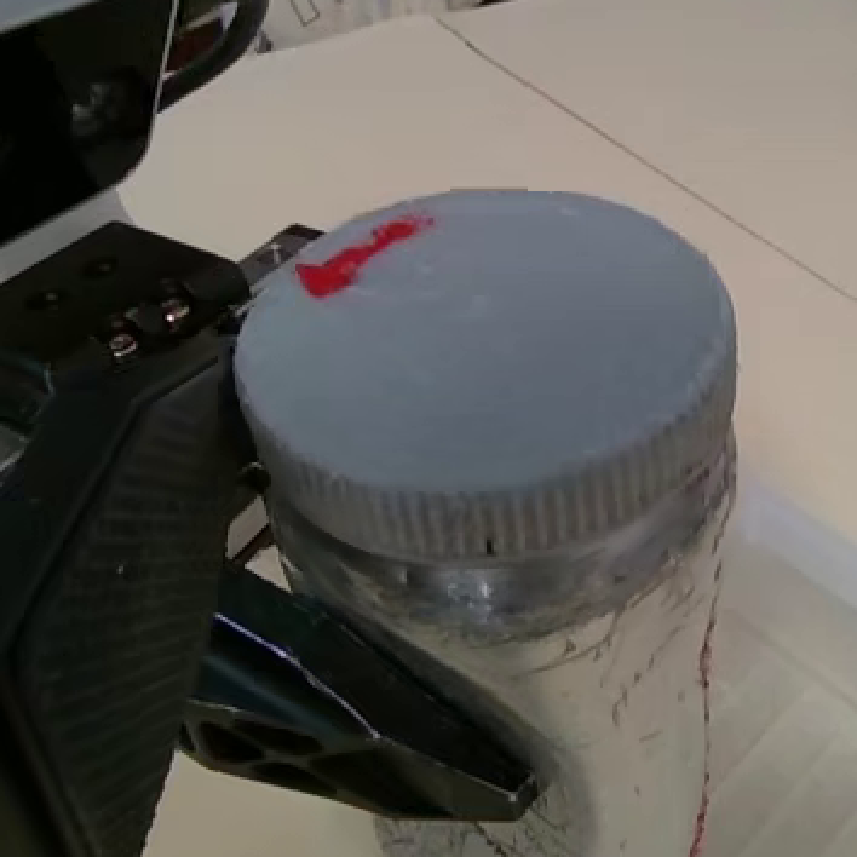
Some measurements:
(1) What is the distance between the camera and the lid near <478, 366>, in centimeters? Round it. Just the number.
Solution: 9
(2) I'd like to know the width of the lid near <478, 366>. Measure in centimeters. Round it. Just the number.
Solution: 5
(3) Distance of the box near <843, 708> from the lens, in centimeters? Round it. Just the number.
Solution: 24
